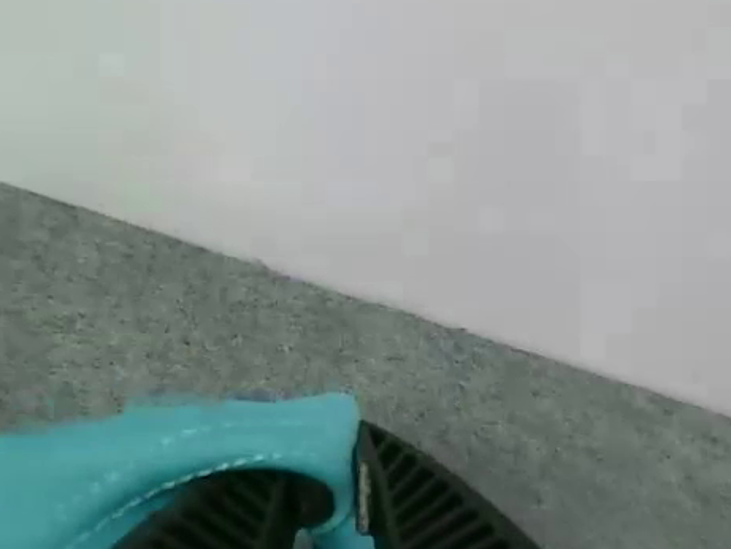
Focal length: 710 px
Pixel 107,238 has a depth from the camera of 0.463 meters.
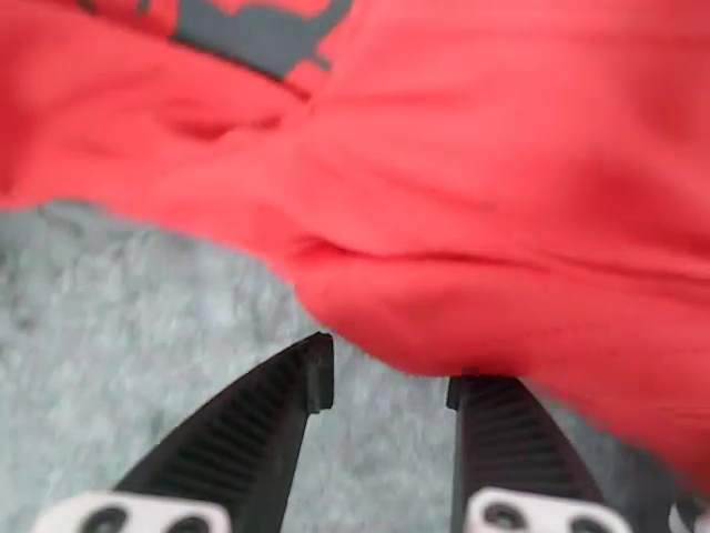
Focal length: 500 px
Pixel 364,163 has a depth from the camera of 0.109 meters.
